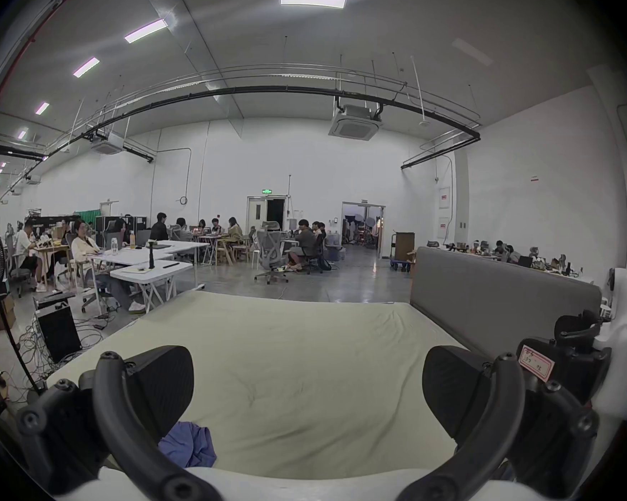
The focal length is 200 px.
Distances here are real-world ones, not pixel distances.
**Question:** How far are the point at x=324, y=153 and the point at x=178, y=215 from each other?
**Answer:** 626 cm

**Question:** Say whether the point at x=404, y=80 is located less than 200 cm from the camera that shot this.
**Answer:** No

**Question:** Could you estimate how far the point at x=147, y=249 is from the camera?
**Answer:** 195 cm

